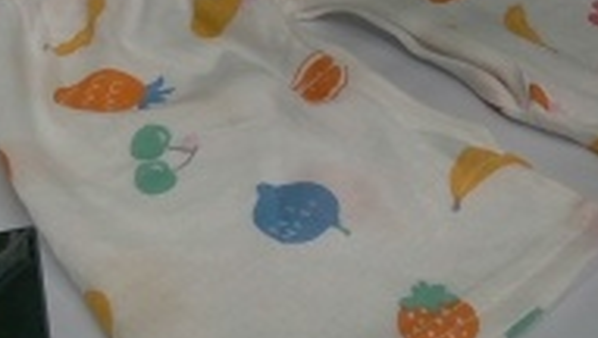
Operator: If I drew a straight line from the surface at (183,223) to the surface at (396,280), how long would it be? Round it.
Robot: 7 centimetres
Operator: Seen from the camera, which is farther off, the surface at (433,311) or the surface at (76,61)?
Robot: the surface at (76,61)
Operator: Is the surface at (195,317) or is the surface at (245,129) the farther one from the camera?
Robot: the surface at (245,129)
